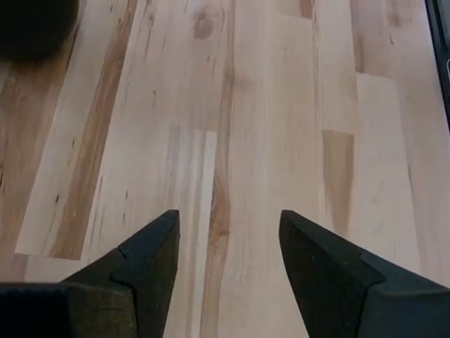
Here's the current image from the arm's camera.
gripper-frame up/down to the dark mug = Up 7.7 cm
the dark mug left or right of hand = Left
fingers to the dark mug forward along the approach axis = 13.4 cm
